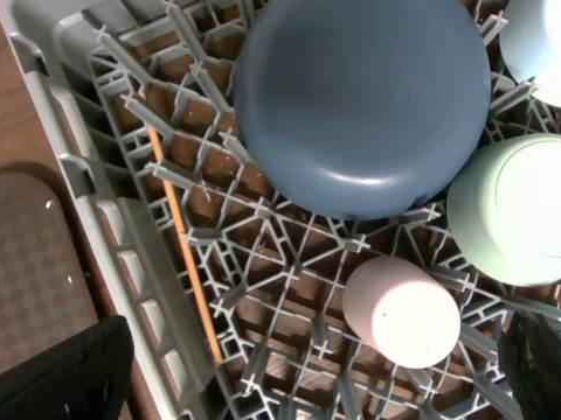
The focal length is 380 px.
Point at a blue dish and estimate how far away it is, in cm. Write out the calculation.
Location: (362, 82)
Endpoints: (236, 109), (486, 109)
Size in pixels = 486 - 236 = 250 px
Physical size ~ 17.7 cm
Distance = focal length * physical size / size in pixels = 380 * 17.7 / 250 = 26.9 cm
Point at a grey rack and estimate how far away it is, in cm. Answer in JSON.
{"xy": [279, 254], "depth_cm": 33.3}
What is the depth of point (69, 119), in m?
0.28
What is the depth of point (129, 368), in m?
0.10
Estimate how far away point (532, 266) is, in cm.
25.9
